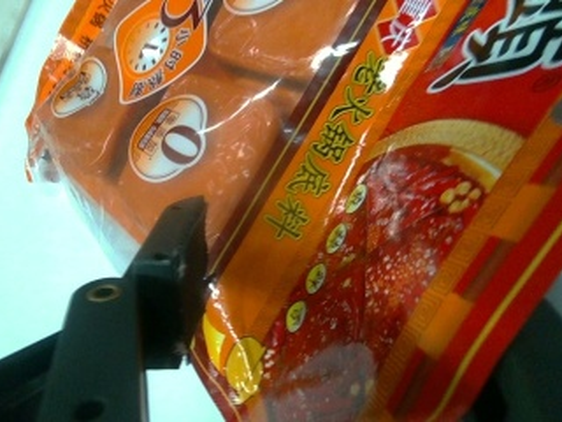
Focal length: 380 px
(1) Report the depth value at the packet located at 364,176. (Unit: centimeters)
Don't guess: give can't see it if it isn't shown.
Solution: approx. 10.8cm
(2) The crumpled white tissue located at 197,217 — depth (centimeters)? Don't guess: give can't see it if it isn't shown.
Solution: can't see it
